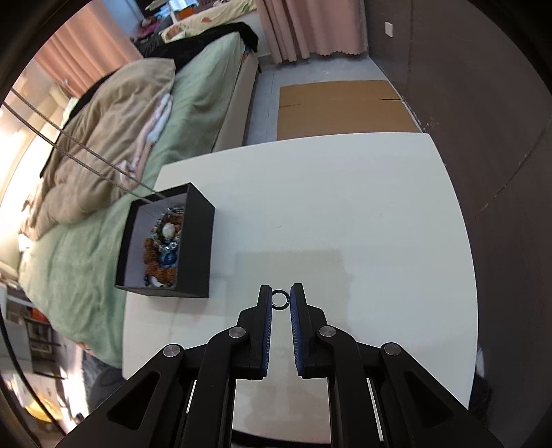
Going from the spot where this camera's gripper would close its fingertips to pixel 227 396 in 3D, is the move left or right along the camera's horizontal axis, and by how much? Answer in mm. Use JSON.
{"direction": "left", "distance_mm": 17}

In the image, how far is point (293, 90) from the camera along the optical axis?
101.7 cm

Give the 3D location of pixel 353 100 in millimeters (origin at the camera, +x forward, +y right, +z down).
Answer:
(881, 381, -705)

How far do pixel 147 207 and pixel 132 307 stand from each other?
14.3 cm

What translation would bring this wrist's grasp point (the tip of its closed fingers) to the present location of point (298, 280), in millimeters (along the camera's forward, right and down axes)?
(73, 18, 5)

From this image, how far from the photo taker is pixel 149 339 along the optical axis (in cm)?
21.5

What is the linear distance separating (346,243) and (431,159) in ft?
0.543

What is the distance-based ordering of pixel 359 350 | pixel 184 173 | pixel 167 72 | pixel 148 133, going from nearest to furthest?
pixel 359 350 < pixel 184 173 < pixel 148 133 < pixel 167 72

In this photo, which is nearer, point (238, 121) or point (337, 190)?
point (337, 190)

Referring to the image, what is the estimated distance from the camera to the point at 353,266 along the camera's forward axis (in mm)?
193

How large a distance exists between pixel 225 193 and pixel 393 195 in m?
0.203

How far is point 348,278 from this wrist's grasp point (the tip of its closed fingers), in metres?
0.089

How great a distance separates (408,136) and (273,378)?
331 millimetres

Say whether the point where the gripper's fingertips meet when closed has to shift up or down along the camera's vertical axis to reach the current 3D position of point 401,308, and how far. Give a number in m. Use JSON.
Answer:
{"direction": "down", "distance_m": 0.029}

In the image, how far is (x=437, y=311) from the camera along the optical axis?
152 mm

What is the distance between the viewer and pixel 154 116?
408mm

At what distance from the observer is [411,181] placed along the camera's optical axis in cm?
20.5

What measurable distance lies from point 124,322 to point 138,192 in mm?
234

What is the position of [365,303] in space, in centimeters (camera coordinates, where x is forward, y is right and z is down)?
(17.8, 7.9, 6.1)

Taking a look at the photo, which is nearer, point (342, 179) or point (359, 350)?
point (359, 350)

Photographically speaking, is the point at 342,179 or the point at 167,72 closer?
the point at 342,179

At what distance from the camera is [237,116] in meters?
0.733

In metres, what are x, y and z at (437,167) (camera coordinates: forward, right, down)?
(0.200, 0.197, -0.087)

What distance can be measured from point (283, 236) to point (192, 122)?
16.74 inches

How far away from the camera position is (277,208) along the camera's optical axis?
0.780 feet

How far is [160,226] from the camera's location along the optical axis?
0.235m

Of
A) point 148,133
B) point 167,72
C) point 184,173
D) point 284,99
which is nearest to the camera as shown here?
point 184,173
